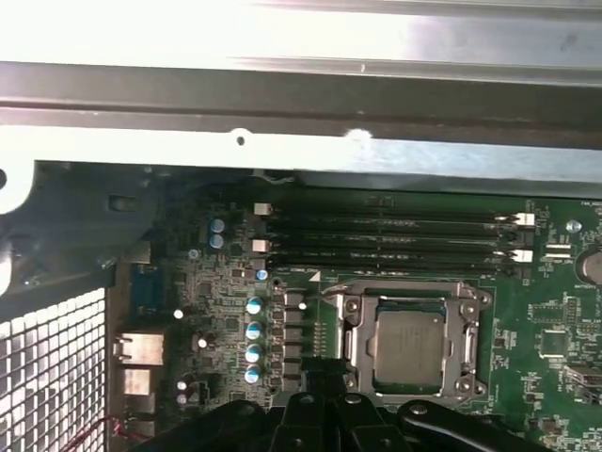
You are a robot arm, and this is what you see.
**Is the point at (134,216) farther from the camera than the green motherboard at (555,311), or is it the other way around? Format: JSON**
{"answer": "green motherboard at (555,311)"}

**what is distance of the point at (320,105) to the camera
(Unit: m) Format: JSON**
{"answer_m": 0.074}

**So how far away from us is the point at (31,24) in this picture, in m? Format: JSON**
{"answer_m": 0.240}

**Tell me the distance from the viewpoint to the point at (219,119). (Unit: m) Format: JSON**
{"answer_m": 0.074}

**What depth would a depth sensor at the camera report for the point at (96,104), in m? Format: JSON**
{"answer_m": 0.073}

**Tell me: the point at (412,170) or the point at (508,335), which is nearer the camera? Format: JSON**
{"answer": "point at (412,170)"}

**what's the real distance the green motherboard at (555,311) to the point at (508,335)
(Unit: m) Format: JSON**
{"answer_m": 0.033}

